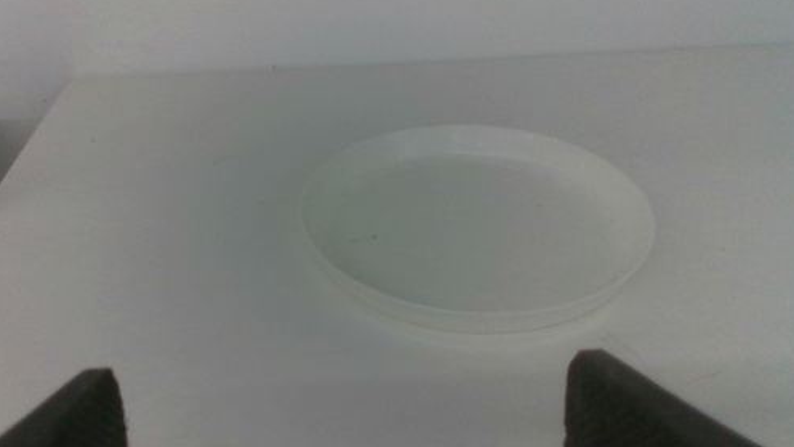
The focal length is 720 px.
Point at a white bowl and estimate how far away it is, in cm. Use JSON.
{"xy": [476, 226], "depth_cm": 40.7}
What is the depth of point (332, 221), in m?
0.417
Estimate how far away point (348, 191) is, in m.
0.441
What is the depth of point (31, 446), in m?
0.089
